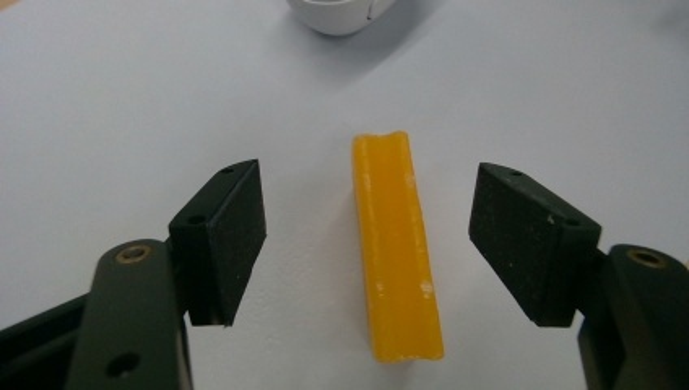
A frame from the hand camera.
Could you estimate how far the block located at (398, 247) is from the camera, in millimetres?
165 mm
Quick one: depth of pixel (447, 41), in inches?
11.1 in
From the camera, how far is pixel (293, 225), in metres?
0.235 m
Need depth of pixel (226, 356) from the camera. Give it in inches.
8.2 in
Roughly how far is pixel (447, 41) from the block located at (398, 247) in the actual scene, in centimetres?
19.8 cm
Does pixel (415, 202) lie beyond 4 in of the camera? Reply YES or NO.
YES
